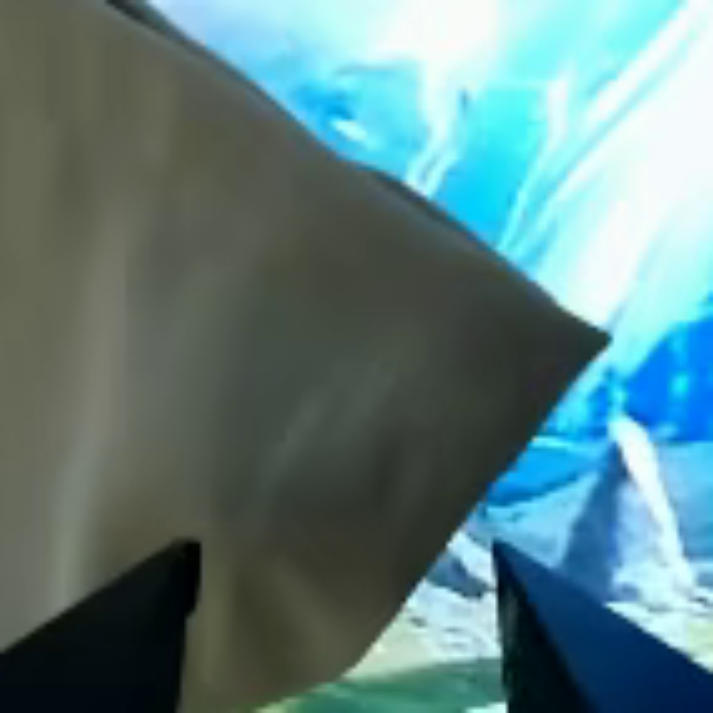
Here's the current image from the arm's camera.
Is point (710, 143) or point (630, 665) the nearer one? point (630, 665)
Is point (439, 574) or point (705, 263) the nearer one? point (705, 263)
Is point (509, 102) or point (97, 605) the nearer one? point (97, 605)
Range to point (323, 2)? approximately 20.0 cm
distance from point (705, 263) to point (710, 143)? approximately 1.8 cm
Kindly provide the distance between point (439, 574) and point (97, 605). approximately 9.5 cm
